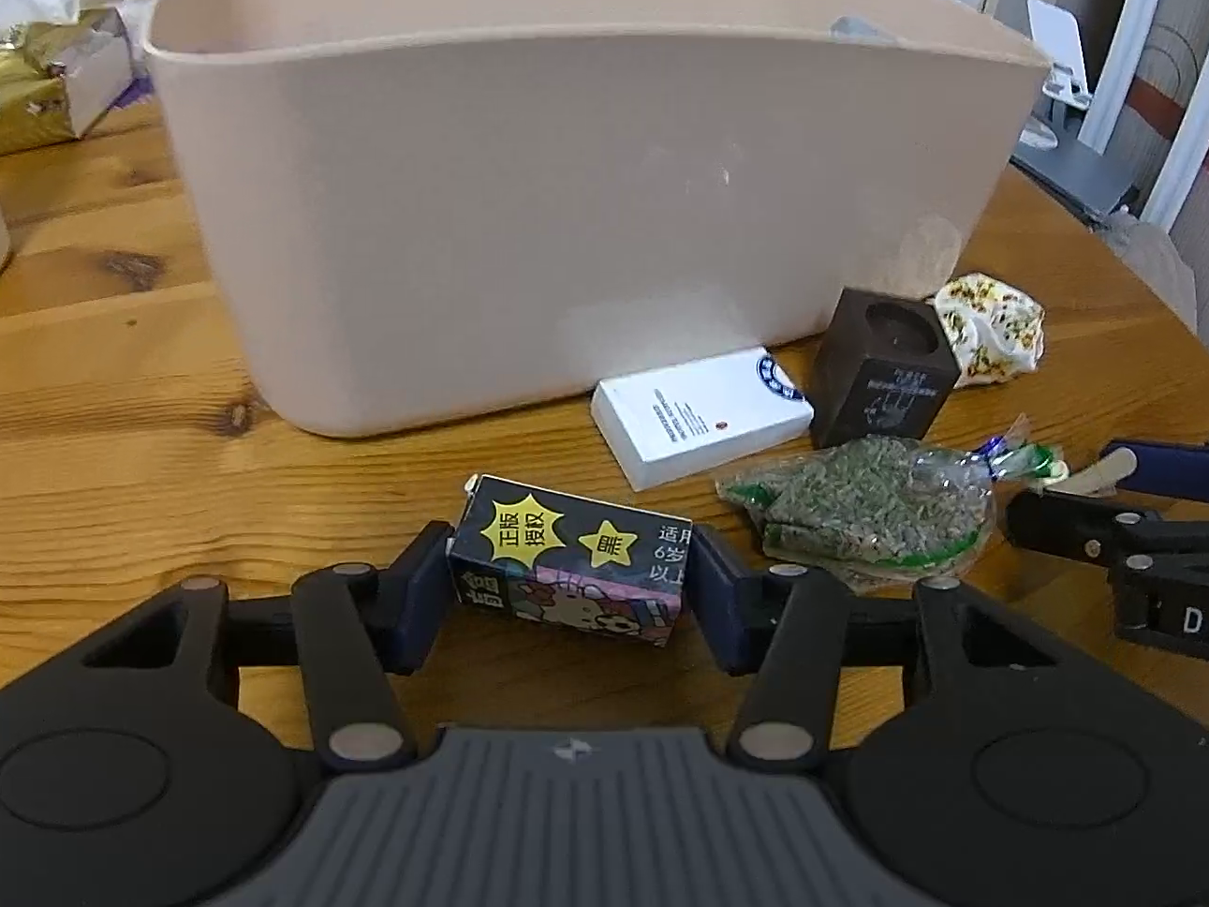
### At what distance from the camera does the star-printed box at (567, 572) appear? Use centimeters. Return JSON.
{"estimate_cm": 13.2}

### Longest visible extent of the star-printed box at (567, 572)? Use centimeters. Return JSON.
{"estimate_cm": 4.7}

